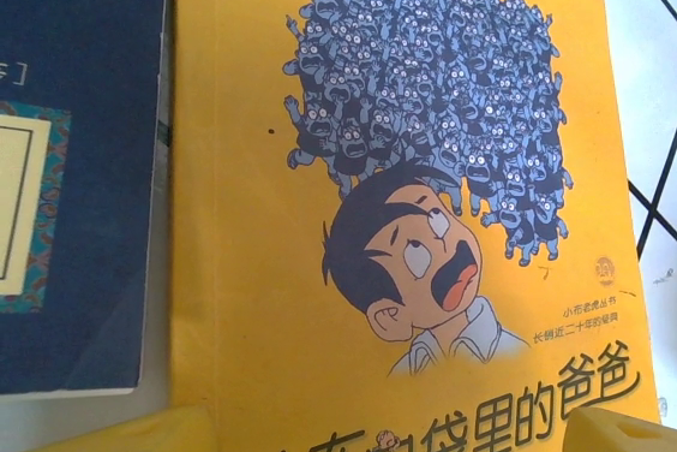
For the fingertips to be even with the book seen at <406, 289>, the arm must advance 0.035 m.
